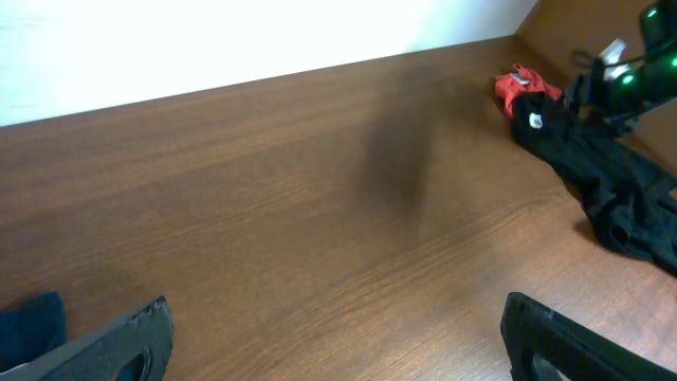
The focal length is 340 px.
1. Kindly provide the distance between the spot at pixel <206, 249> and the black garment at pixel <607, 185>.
69.3 cm
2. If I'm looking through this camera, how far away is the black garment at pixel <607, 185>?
62.7 cm
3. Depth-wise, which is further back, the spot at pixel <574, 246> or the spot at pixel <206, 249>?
the spot at pixel <574, 246>
